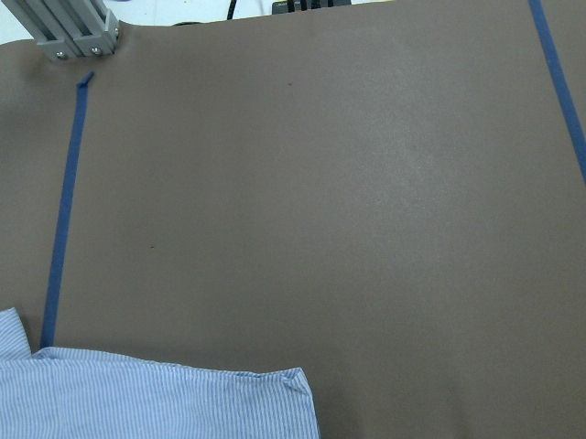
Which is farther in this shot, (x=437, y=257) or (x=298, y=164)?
(x=298, y=164)

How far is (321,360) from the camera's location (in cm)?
27.9

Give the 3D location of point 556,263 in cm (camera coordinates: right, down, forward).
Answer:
(17.8, 3.1, 28.6)

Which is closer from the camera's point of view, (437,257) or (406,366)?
(406,366)

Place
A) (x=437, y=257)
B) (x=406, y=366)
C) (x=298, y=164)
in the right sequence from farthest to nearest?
(x=298, y=164) → (x=437, y=257) → (x=406, y=366)

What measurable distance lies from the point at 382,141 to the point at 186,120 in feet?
0.54

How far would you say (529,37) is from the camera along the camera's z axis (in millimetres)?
353

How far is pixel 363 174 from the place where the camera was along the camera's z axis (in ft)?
1.06

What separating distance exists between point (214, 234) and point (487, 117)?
23.0cm

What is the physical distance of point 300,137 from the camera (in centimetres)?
34.0

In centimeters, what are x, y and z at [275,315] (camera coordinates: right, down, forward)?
(-1.3, 6.7, 29.2)

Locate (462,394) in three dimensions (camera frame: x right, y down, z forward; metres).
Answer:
(0.105, 0.110, 0.264)

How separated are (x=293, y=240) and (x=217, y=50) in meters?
0.19

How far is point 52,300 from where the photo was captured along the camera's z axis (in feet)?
1.02

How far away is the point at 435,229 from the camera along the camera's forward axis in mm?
303

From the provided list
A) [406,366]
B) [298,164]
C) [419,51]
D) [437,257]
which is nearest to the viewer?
[406,366]

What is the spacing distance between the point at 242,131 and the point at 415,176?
14.3 centimetres

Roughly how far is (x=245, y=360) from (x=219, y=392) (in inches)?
1.01

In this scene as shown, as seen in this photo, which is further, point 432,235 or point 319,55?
point 319,55

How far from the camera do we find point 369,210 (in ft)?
1.02

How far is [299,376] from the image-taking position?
272 millimetres

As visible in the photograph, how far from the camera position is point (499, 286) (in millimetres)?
285

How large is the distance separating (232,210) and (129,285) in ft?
0.30
